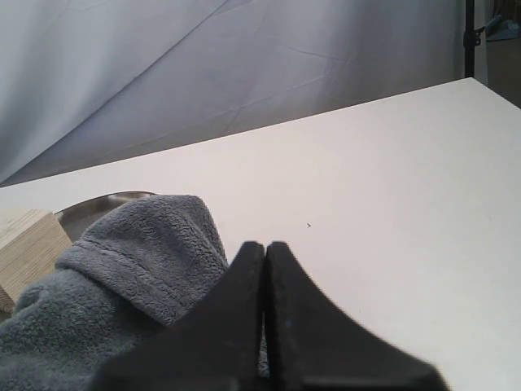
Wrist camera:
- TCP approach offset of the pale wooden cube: 19.0 cm
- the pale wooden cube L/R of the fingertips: left
